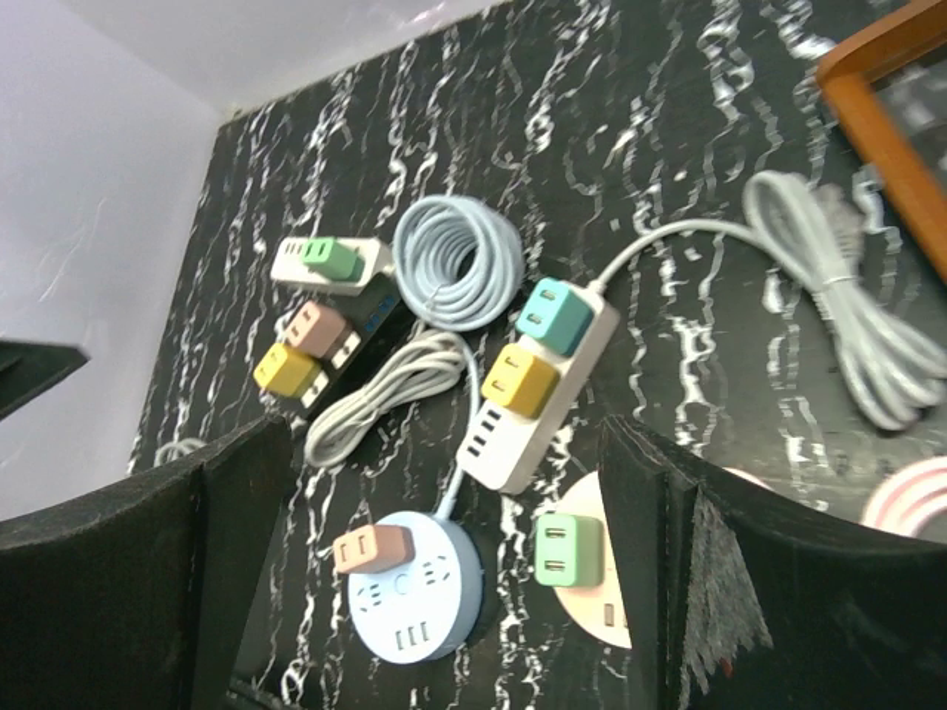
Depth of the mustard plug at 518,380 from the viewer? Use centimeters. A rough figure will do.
38 centimeters

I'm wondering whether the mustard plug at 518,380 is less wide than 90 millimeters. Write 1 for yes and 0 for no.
1

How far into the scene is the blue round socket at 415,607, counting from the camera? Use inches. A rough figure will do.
17 inches

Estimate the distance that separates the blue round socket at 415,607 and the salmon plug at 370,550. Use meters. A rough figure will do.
0.06 meters

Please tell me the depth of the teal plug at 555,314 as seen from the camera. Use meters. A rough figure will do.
0.37 meters

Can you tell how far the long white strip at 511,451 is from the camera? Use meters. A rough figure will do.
0.42 meters

